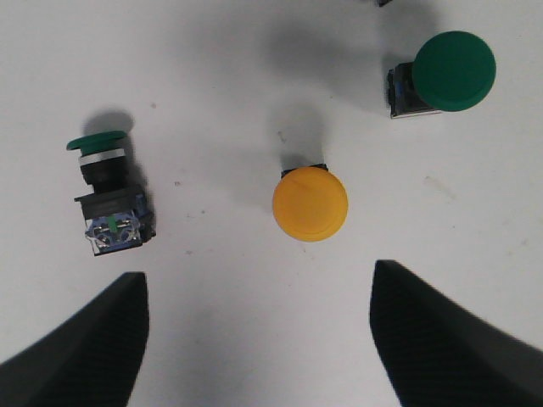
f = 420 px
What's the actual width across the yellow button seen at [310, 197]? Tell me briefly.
About 37 mm.
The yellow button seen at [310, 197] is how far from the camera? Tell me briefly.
Looks like 208 mm.
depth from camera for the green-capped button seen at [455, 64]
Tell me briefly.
It's 208 mm away.
